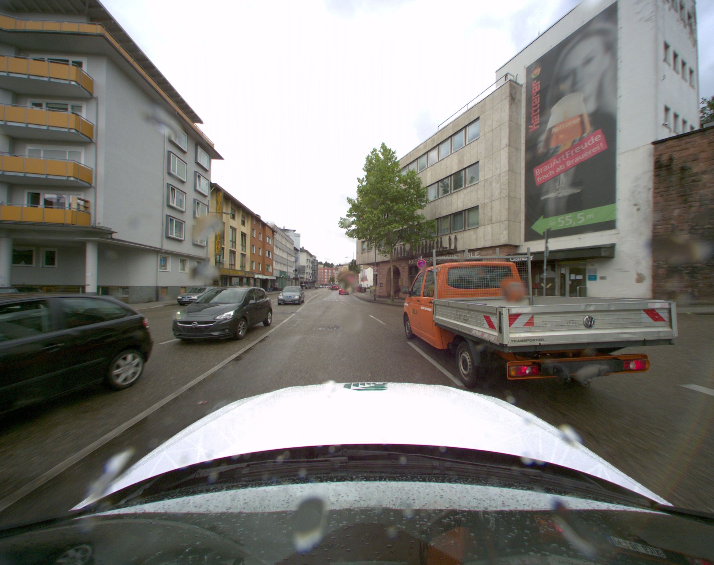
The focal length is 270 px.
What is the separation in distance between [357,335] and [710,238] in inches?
597

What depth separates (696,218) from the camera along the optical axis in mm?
11244

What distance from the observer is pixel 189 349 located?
6449mm

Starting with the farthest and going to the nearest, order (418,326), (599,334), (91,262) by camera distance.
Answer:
(91,262)
(418,326)
(599,334)

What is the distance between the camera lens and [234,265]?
1515 inches

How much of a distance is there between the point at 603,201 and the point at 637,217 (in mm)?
1711

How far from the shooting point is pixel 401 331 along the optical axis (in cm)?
827

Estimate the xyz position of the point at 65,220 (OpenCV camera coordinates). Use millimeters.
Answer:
(-17247, -3496, 15529)

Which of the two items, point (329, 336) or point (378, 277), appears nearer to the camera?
point (329, 336)

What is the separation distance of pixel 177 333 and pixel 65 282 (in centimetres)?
2262

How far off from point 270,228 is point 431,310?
5410 centimetres

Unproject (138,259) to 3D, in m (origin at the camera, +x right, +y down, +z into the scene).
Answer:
(-17.45, -1.66, 20.83)

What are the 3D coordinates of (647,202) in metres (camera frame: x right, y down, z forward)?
(13.52, -3.66, 12.63)

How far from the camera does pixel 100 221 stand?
55.1ft

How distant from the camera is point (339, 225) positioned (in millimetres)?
23996

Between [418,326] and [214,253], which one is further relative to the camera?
[214,253]

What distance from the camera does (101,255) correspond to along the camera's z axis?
2039 cm

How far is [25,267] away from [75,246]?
10.6 ft

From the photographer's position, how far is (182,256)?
25706 millimetres

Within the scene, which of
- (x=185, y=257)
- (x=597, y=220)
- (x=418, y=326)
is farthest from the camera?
(x=185, y=257)

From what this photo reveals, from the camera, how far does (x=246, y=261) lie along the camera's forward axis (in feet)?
140

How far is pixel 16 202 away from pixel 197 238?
465 inches

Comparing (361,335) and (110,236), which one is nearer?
(361,335)
